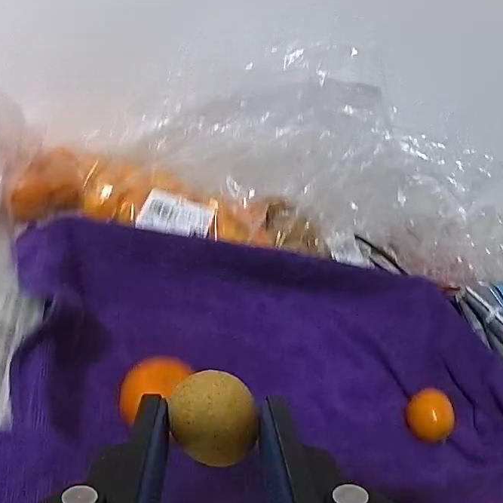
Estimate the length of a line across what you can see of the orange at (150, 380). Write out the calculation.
Actual size ≈ 3.7 cm
Edges: (119, 405), (179, 359)
Apparent size = √((179 − 119)² + (405 − 359)²) = 76 px
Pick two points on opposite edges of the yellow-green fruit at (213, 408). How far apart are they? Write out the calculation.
Actual size ≈ 2.5 cm
Edges: (213, 370), (213, 466)
Apparent size = 466 − 370 = 96 px
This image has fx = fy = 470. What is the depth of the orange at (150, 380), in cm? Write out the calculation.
Depth = focal length × actual size / apparent size = 470 × 3.7 / 76 = 22.9 cm
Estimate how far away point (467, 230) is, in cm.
50.4
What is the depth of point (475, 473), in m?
0.212
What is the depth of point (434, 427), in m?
0.261
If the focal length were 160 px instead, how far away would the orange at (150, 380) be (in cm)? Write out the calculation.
Depth = focal length × actual size / apparent size = 160 × 3.7 / 76 = 7.8 cm
